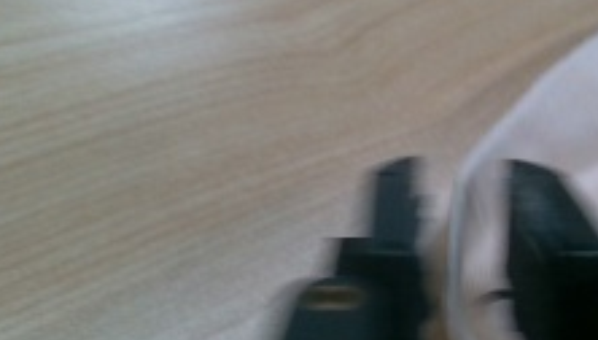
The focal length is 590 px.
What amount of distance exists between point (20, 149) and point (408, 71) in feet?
0.293

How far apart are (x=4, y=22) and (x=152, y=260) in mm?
72

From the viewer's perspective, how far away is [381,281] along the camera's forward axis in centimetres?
7.8

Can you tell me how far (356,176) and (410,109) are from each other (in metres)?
0.025

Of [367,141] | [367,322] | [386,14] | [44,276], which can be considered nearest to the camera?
[367,322]

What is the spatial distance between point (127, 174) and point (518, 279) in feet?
0.275

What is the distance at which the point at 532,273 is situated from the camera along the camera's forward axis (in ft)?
0.257

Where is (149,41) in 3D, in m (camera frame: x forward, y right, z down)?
(0.151, -0.035, -0.031)

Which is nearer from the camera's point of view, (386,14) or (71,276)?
(71,276)

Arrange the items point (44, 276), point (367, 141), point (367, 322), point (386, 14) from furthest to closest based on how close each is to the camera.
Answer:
1. point (386, 14)
2. point (367, 141)
3. point (44, 276)
4. point (367, 322)

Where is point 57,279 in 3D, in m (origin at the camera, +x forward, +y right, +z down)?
(0.118, -0.044, 0.021)

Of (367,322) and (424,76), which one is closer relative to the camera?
(367,322)

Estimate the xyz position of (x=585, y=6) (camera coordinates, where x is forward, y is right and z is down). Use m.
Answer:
(0.170, 0.088, -0.051)

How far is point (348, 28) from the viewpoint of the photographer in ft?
0.517

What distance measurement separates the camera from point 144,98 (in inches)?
5.57

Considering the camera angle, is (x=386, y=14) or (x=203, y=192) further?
(x=386, y=14)

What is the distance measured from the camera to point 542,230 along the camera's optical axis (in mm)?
78

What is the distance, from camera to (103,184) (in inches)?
5.08

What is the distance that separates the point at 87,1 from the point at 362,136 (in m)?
0.076

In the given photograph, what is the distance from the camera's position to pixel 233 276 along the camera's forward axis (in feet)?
0.390

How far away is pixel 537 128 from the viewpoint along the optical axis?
132 millimetres

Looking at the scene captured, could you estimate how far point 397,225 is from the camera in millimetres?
83
